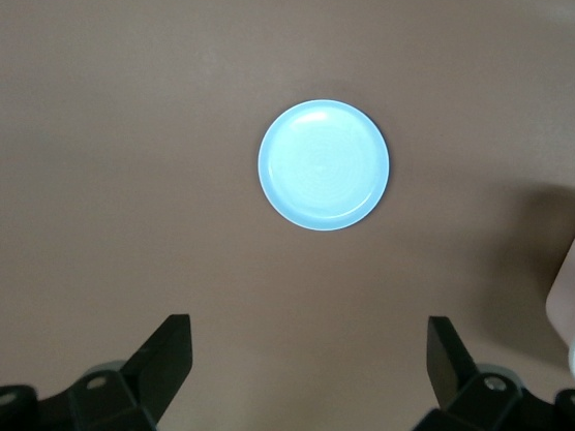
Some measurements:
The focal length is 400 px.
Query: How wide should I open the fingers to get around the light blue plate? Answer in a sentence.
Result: The true width of the light blue plate is 18.4 centimetres.
